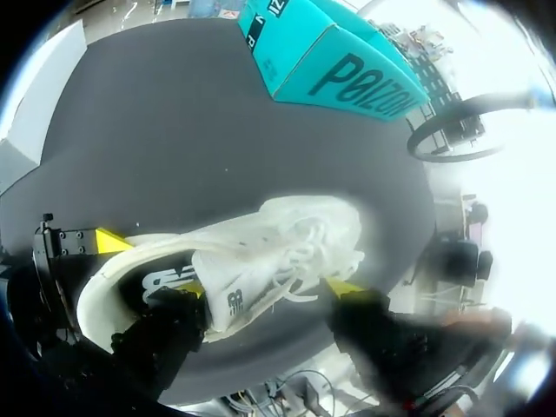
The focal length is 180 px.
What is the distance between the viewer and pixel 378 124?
14.53 inches

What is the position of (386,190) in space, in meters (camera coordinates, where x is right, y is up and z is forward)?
(0.243, 0.043, 0.336)

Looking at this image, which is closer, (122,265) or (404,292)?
(122,265)

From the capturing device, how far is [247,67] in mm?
237

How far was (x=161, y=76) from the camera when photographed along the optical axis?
0.582ft

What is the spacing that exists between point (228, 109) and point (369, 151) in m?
0.28

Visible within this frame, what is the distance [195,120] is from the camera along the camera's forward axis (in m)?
0.20

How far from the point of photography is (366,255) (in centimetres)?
28.5

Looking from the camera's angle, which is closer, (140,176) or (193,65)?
(140,176)

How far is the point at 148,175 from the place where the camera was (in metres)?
0.17

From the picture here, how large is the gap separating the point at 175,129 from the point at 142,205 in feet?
0.32

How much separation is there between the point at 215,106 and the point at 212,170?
0.09 metres

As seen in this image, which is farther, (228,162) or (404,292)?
(404,292)

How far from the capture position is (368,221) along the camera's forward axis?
11.70 inches

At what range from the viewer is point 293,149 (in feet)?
0.81

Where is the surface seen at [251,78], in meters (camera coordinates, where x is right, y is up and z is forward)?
(-0.034, 0.211, 0.237)

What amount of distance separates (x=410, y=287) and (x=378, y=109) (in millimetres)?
2381

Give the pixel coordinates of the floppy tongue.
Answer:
[232,293]
